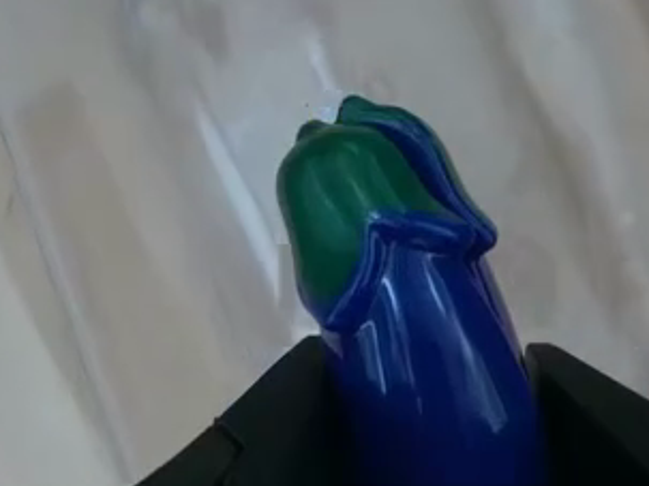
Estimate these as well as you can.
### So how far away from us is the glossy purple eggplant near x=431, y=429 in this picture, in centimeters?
about 8.5 cm

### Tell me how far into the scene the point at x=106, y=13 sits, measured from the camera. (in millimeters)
about 250 mm

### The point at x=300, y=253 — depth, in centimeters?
about 10.1 cm

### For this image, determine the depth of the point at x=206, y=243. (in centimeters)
about 24.9 cm

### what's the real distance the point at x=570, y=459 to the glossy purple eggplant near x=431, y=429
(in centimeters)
about 1.8 cm

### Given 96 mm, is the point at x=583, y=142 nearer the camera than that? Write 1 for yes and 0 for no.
0

